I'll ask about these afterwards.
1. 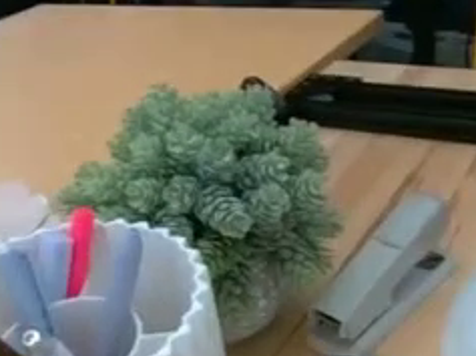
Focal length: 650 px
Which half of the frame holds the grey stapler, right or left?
right
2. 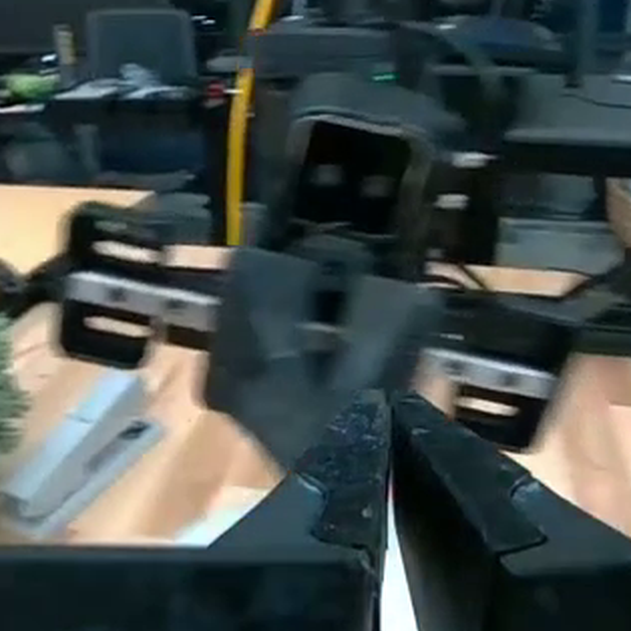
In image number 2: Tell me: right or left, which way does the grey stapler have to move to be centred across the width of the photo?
right
